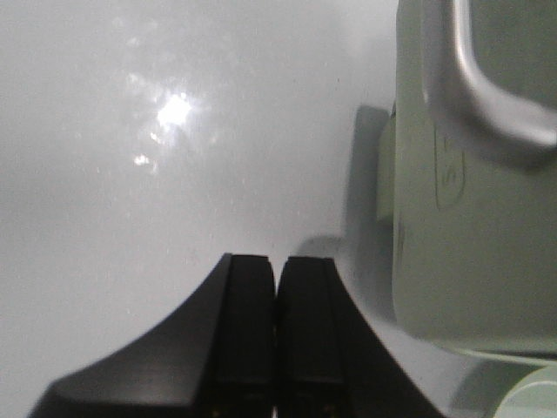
Give me the range from the camera to the surface at column 265, row 74. A rough figure will do.
Somewhere near 15 inches.

Let me know how far beyond the surface at column 238, row 369 the surface at column 465, row 358 sits along the viewing direction. A rough figure will do.
The gap is 11 inches.

Which sits closer to the camera, the surface at column 281, row 237 or the surface at column 427, row 75, in this frame?
The surface at column 427, row 75 sits closer.

The surface at column 157, row 57 vs the surface at column 12, row 145: is the first one nearer the camera? Write 1 for yes and 0 for no.
0

How far do you reckon the surface at column 157, row 57 is from the surface at column 427, row 75? A rough figure will do.
That's roughly 11 inches.

